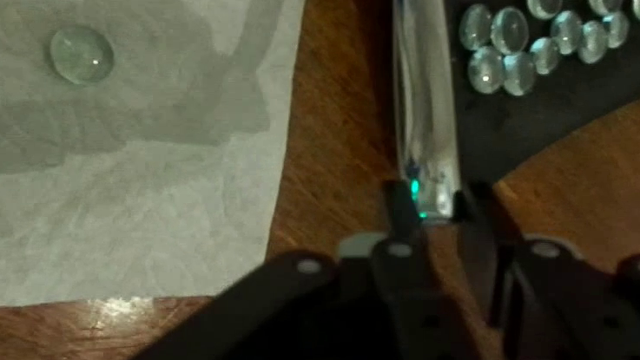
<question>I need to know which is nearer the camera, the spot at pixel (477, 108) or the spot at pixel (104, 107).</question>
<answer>spot at pixel (104, 107)</answer>
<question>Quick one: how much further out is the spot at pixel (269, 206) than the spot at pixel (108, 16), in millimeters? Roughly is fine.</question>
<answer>43</answer>
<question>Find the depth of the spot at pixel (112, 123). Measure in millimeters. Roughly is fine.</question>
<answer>198</answer>
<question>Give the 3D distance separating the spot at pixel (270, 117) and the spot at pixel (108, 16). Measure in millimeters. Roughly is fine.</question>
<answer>66</answer>
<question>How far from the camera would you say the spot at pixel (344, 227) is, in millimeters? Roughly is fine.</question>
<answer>258</answer>
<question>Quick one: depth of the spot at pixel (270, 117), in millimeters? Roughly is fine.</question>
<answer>230</answer>
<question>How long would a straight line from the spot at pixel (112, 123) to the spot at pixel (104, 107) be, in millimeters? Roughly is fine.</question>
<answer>6</answer>
